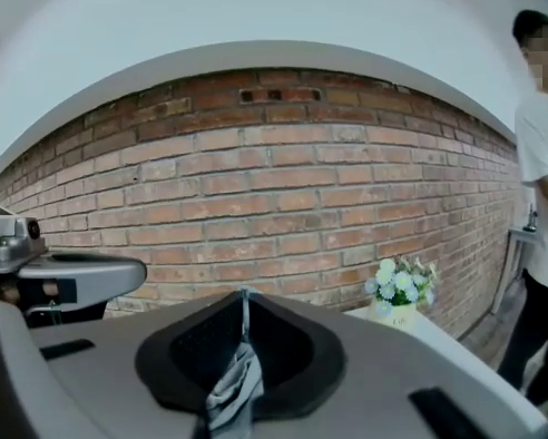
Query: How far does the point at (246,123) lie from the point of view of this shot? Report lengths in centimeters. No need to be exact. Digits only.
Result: 39
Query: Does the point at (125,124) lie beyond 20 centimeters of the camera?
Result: yes
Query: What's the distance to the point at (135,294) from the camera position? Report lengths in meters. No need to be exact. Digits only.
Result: 0.40
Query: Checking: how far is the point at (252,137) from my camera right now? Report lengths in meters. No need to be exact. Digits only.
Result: 0.39
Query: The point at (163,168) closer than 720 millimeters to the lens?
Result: yes
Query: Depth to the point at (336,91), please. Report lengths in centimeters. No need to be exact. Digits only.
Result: 41
